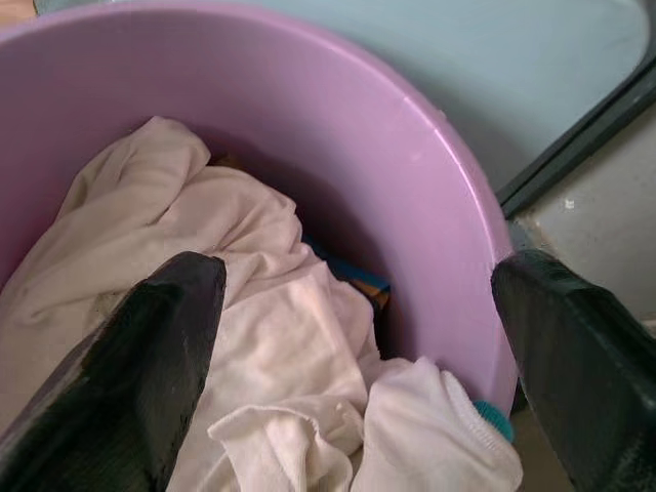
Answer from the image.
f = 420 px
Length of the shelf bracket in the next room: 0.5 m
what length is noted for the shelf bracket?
0.5 m

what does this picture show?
A gripper's view into a purple tub with crumpled pale cloth in it.

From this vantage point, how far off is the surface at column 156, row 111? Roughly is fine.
approximately 0.28 m

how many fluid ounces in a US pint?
16 US fluid ounces

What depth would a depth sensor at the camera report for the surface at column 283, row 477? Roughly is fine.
approximately 0.18 m

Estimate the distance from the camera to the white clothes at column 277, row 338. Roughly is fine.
approximately 0.23 m

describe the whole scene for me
A round purple tub or basket holds a pile of pale, off-white fabric, with something blue and orange partly hidden beneath it. Two dark gripper fingers come in from the left and right edges. Outside the tub there's a pale grey-blue panel with a dark edge and a light-coloured floor.

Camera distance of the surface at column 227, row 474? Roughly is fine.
approximately 0.19 m

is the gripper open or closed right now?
It's open.

